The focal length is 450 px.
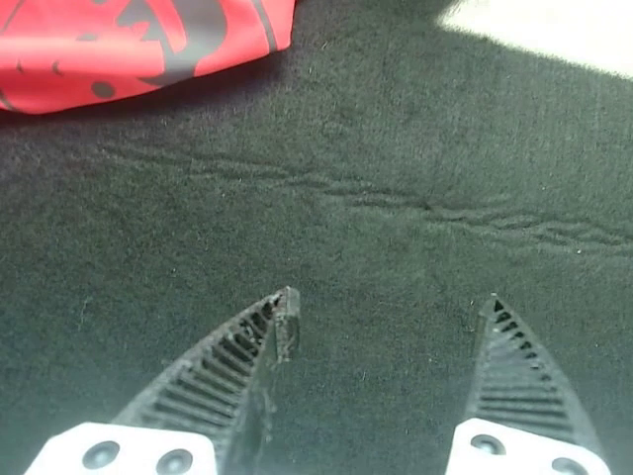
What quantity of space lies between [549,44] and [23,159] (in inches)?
11.64

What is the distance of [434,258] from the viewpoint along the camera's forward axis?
240mm

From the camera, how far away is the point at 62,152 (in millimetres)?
228

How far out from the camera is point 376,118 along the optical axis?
0.812 feet

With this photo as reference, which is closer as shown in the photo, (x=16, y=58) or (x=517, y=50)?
(x=16, y=58)

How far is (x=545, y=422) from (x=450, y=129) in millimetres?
194

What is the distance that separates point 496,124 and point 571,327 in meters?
0.118

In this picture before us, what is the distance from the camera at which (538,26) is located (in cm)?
26.5

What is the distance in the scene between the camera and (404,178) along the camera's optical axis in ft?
0.802

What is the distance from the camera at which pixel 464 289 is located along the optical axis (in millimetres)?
239

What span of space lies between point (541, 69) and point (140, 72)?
220 millimetres

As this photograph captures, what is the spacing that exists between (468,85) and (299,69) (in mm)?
96

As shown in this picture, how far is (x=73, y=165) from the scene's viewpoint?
8.97 inches

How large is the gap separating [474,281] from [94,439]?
206mm

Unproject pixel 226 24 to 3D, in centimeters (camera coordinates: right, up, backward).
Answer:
(-4.1, 10.1, -22.0)

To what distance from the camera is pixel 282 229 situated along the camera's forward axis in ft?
0.768

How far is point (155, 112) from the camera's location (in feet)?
0.773

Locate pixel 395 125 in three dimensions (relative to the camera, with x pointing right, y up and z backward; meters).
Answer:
(0.046, 0.059, -0.248)

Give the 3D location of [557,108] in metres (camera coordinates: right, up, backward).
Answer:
(0.141, 0.070, -0.259)
